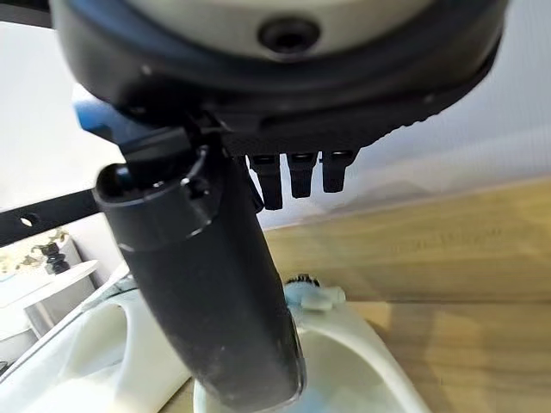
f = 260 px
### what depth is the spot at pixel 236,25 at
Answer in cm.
4.2cm

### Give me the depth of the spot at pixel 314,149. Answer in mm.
76mm

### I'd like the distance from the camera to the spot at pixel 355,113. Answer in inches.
2.2in

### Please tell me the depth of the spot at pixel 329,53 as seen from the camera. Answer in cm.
4.7cm

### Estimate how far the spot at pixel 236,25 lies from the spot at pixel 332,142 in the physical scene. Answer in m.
0.038m

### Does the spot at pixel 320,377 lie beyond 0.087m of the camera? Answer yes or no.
yes

